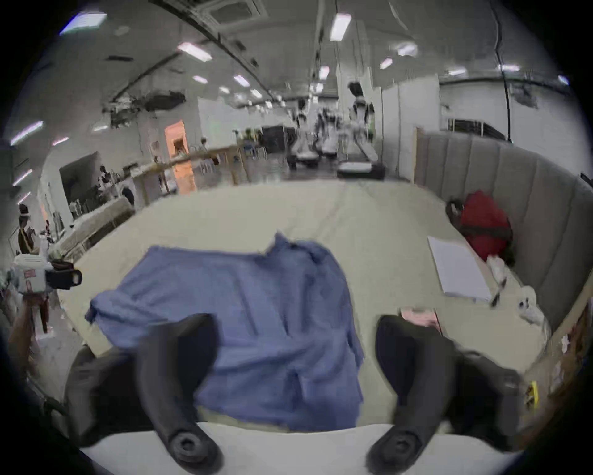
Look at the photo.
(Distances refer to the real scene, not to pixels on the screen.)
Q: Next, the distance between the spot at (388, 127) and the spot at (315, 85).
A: Looks like 5.32 meters.
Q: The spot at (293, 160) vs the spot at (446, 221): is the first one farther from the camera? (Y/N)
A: Y.
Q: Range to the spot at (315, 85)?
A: Estimated at 5.66 meters.
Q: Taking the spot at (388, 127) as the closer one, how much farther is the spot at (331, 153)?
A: The spot at (331, 153) is farther by 1.57 meters.
